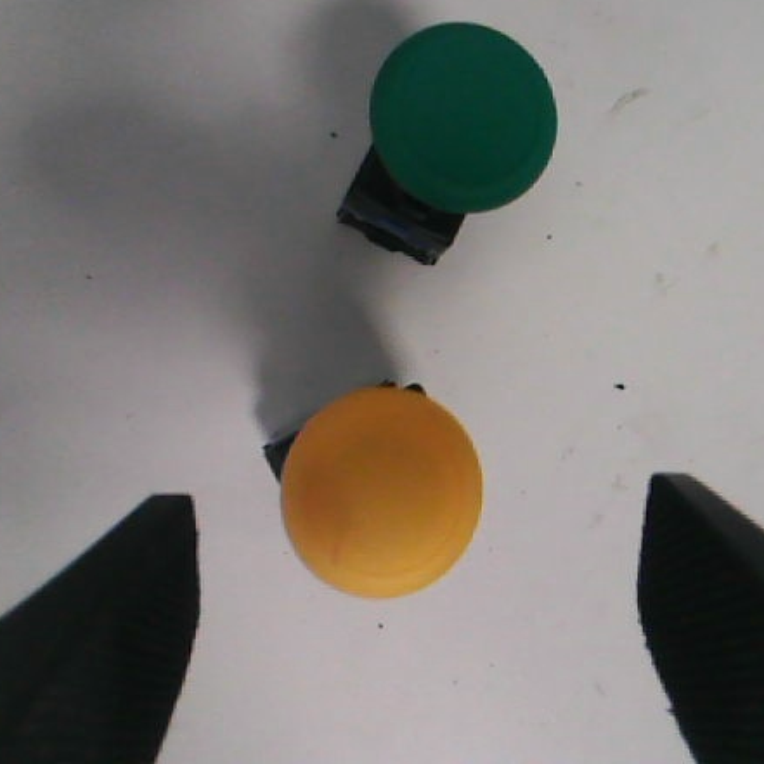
What width must the gripper clear to close on the yellow cap?

That'd be about 39 mm.

What is the distance between the camera and the yellow cap?

163 mm from the camera.

